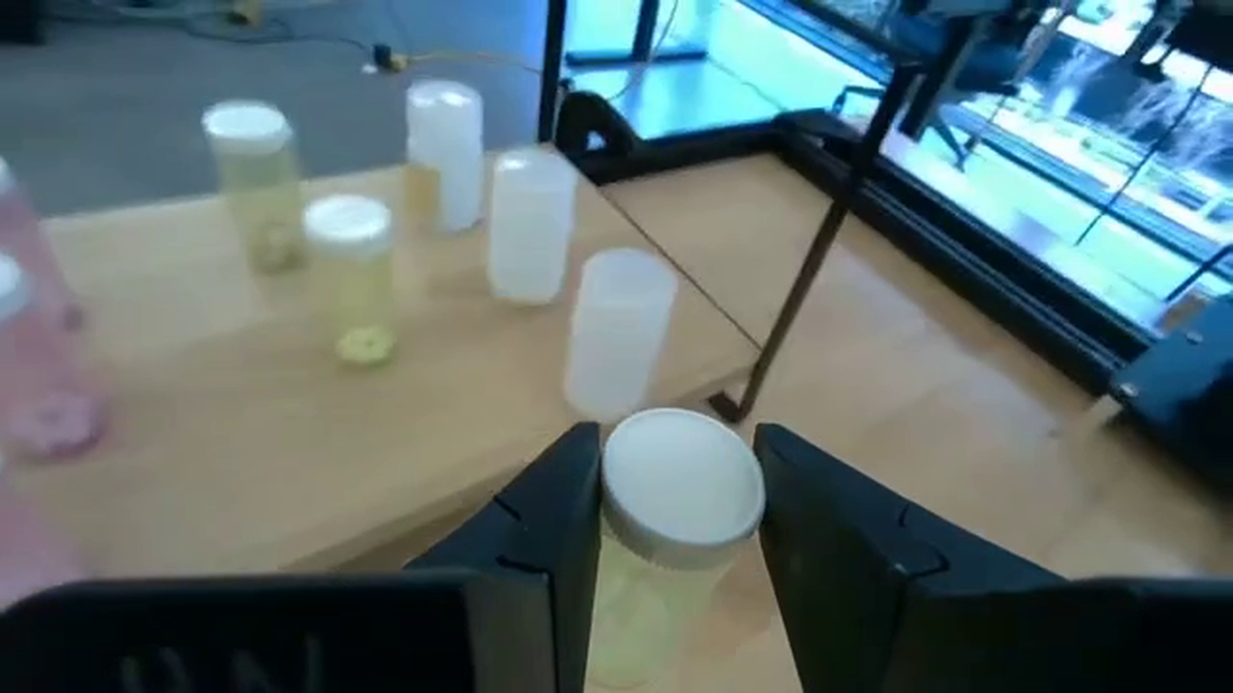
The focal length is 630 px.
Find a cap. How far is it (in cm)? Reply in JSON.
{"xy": [682, 472], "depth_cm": 9.8}
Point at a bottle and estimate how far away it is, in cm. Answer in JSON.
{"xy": [349, 222], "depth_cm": 19.8}
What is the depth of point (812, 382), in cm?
34.3
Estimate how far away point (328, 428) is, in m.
0.215
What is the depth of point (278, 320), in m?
0.244
